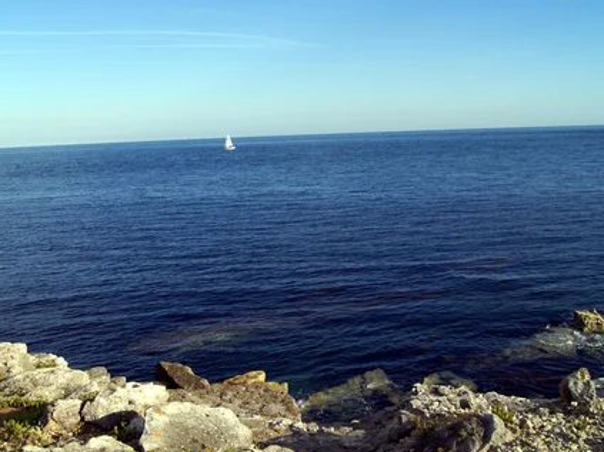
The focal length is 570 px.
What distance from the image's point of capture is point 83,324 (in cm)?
4106

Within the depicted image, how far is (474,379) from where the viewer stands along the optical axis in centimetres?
3287

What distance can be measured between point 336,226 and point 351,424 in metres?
48.6

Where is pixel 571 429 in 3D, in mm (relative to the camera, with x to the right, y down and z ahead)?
(8447, 6432, 18672)

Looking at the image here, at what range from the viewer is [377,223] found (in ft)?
242

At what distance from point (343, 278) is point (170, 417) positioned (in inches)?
1397

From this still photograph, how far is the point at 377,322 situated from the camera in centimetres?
4050

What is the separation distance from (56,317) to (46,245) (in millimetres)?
24793

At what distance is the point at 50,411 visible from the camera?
16.9 meters

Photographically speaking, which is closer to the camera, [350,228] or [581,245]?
[581,245]

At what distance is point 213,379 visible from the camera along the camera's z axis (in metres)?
33.1

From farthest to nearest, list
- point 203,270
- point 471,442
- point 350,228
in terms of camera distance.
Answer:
point 350,228 → point 203,270 → point 471,442

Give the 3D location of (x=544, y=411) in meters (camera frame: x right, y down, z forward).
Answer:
(8.51, 6.55, 20.86)

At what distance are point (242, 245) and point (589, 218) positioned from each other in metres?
41.7

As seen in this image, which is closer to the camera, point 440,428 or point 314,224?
point 440,428

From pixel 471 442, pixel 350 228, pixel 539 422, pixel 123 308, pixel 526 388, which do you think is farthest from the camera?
pixel 350 228

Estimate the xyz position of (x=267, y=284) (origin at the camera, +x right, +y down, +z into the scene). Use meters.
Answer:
(-3.00, 5.09, 49.43)

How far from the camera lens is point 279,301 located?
45285mm

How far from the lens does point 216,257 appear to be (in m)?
58.4

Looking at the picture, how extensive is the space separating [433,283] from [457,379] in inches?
659

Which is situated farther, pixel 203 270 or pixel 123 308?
pixel 203 270

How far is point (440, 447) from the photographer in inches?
656

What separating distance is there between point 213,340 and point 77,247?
105ft
